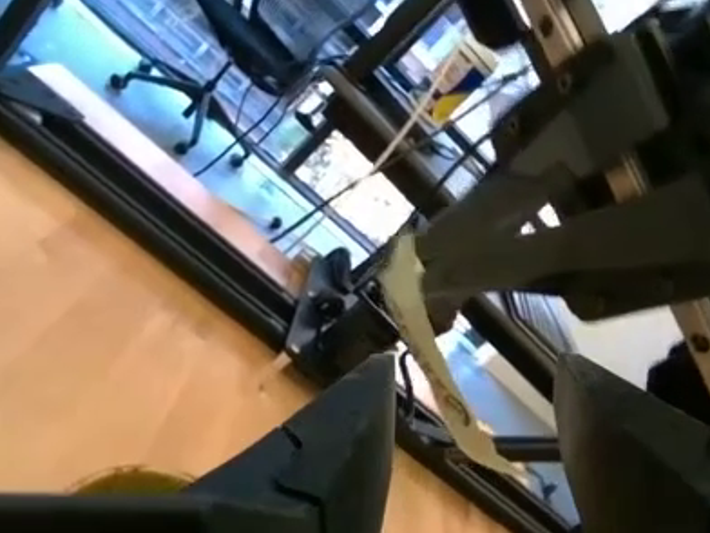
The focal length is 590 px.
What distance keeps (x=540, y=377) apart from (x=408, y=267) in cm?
94.4

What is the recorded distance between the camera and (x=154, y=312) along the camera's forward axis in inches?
18.49

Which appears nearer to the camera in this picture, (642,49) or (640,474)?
(640,474)

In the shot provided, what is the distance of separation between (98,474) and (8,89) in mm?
327

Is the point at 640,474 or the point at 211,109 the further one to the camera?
the point at 211,109

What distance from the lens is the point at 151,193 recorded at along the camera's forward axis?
54.9cm

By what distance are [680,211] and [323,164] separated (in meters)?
3.283

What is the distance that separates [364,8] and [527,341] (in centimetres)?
238.8

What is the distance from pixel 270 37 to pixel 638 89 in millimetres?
2953

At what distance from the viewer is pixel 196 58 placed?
301.9cm

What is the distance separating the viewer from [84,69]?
2519 millimetres

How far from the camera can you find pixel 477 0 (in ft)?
0.646

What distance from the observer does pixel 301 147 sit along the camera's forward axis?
3.313 metres

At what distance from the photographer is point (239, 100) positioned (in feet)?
10.042

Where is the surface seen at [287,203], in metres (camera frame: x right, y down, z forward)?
(-0.342, -0.320, 3.068)

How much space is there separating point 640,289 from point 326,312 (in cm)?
46.7

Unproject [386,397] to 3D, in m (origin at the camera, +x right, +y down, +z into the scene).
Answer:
(0.005, 0.019, 0.087)

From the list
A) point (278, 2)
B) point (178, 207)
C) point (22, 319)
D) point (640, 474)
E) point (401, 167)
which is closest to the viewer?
point (640, 474)

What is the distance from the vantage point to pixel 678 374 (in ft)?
0.598

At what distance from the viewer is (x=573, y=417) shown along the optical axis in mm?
90

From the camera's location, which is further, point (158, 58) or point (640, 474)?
point (158, 58)

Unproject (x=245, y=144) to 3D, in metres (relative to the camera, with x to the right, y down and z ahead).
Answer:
(-0.564, -0.638, 3.133)

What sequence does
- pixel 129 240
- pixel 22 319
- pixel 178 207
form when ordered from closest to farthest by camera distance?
pixel 22 319 < pixel 129 240 < pixel 178 207
